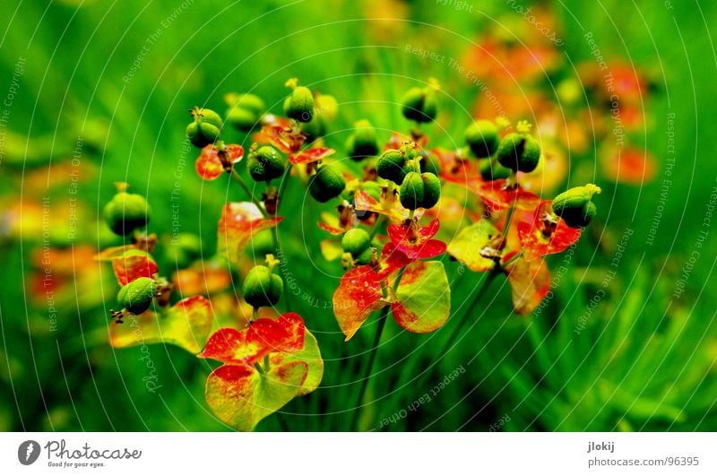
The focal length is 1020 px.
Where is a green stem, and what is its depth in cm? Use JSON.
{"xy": [372, 355], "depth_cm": 9.9}
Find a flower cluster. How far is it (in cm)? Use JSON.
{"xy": [357, 238], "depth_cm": 8.8}
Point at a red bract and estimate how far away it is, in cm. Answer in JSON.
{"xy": [266, 382], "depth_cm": 9.4}
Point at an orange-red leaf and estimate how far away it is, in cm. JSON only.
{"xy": [167, 326], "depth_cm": 9.7}
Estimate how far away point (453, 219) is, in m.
0.109
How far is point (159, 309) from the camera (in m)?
0.098
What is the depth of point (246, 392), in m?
0.093
